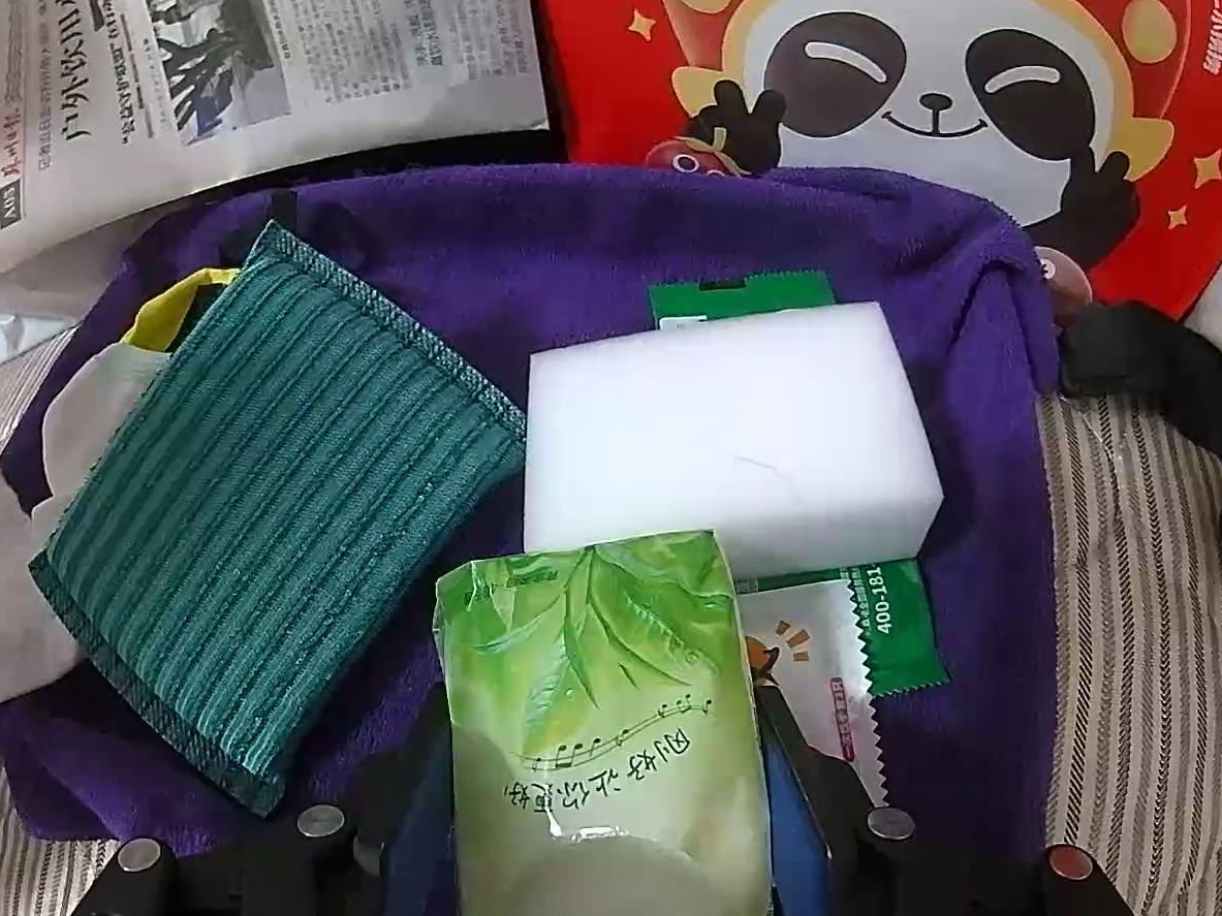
<question>Is it wrong to say that the green tissue pack sits left of the white sachet near (811,671) from the camera's point of view? Answer in JSON.</question>
<answer>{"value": "no"}</answer>
<question>Tallying items from right to left across the image, does the white sachet near (811,671) get tallied before the green tissue pack? Answer in JSON.</question>
<answer>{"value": "yes"}</answer>
